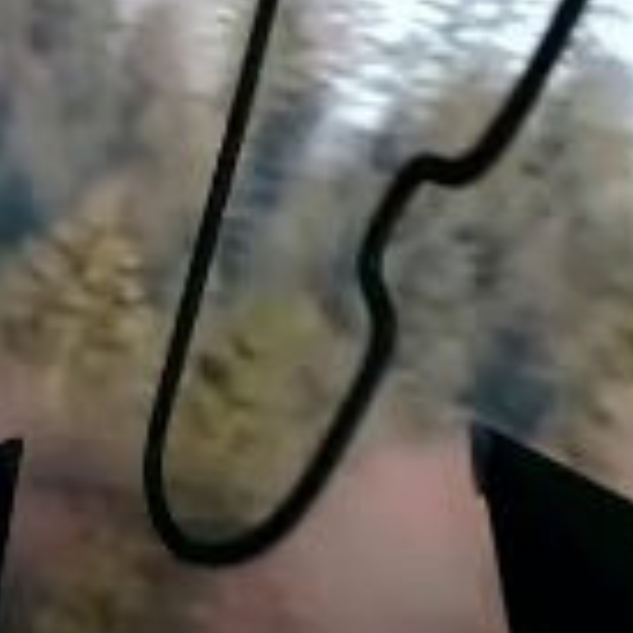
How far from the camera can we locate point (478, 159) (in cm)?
24.5

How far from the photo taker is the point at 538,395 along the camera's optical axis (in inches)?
9.82

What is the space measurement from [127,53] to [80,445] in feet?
0.312

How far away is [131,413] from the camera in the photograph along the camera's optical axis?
0.266 meters

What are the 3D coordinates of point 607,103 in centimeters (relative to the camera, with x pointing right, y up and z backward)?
(6.1, 4.5, -23.9)

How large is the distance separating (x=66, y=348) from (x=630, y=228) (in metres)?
0.132

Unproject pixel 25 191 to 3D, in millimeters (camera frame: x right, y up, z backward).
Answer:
(-70, 30, -262)

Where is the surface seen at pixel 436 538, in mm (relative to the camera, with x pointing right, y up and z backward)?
(27, -51, -257)

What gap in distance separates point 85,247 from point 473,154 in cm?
9.2

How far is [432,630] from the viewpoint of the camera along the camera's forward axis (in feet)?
0.854

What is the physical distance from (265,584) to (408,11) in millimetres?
136

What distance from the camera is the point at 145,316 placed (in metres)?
0.262

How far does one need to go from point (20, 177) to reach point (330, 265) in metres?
0.078

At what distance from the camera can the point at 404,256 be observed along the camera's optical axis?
250 millimetres

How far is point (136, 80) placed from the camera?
0.254 metres

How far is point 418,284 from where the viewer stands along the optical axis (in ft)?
0.822

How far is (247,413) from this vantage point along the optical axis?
0.857 feet

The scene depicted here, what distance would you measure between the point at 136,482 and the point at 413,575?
2.73 inches
